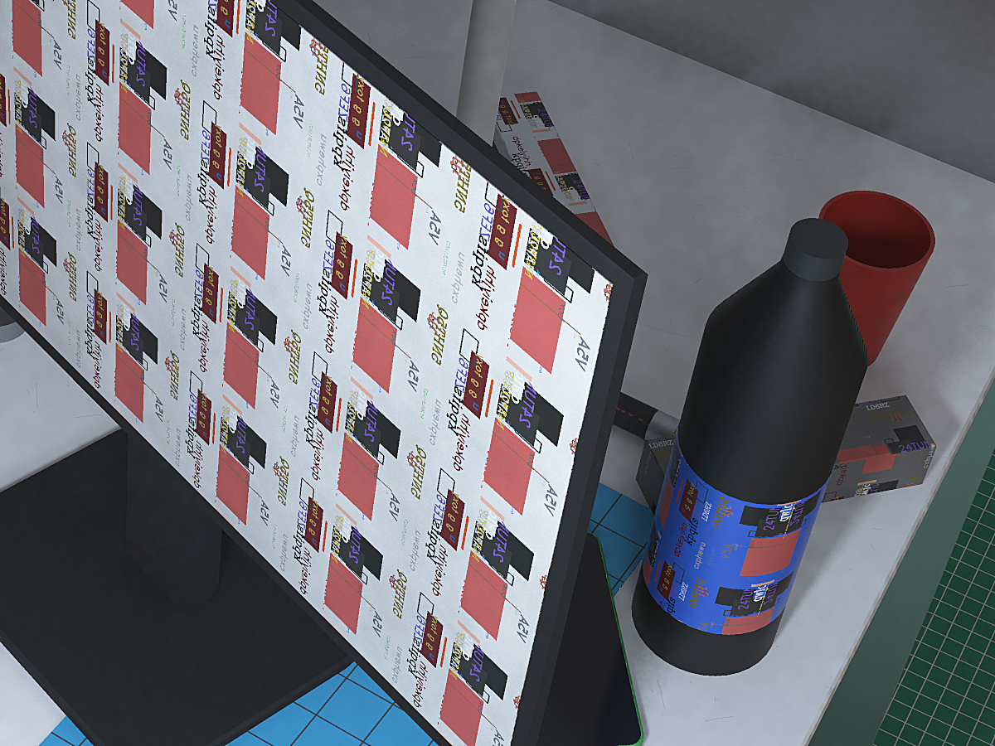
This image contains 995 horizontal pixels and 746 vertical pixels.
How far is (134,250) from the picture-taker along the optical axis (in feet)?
3.886

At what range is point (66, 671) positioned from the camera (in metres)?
1.320

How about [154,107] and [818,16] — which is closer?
[154,107]

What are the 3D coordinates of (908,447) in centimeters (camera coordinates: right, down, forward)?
(25.8, 4.7, 148.6)

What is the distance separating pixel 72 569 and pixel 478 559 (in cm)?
38.9

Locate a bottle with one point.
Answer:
(751, 460)

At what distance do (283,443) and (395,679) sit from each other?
13.1 cm

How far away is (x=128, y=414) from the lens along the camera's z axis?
127.3 centimetres

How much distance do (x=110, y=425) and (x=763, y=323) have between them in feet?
1.491

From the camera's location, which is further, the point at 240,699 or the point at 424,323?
the point at 240,699

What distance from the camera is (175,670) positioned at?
4.363ft

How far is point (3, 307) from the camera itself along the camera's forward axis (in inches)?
52.66

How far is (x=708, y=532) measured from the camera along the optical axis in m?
1.305

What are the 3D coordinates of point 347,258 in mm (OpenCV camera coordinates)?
(-66, -50, 1035)

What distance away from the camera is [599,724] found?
4.406 feet

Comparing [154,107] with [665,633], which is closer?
[154,107]

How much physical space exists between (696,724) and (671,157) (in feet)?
1.633

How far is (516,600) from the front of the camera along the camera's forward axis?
1053 millimetres
